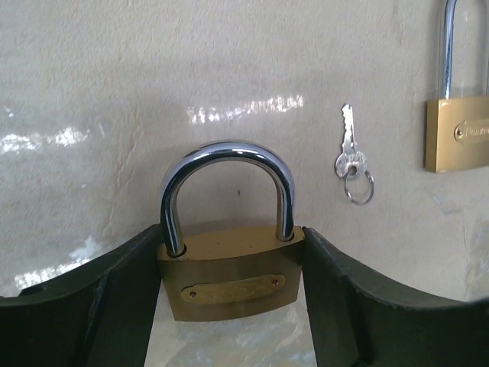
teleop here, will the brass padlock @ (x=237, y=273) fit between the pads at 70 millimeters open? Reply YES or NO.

YES

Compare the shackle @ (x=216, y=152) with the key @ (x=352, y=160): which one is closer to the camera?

the shackle

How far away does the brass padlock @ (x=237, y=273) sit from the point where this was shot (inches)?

around 4.9 inches

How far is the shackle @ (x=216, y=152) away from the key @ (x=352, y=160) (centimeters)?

around 10.3 centimeters

